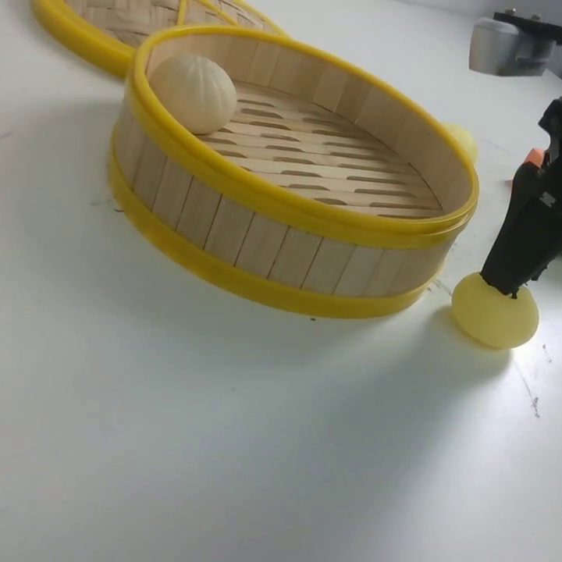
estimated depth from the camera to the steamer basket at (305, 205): 34.7 cm
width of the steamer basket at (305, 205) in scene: 20.0 cm
